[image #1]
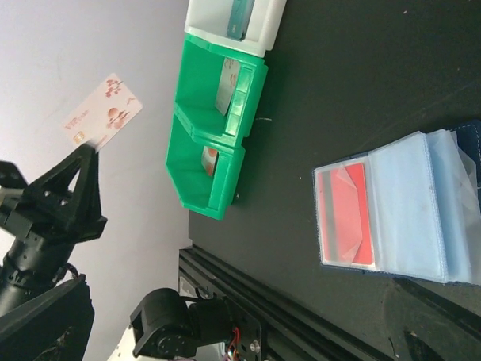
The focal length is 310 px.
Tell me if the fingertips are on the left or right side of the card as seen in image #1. right
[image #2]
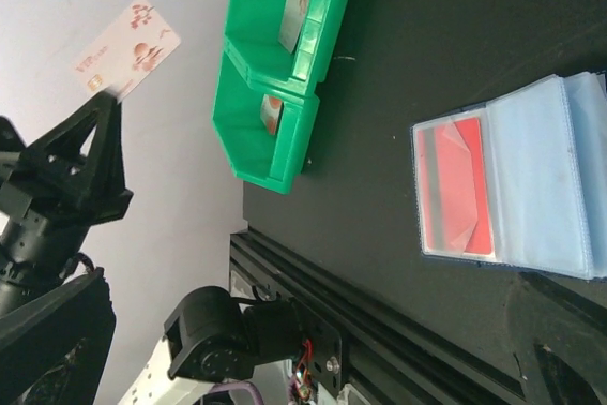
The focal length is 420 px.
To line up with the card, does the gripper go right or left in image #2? left
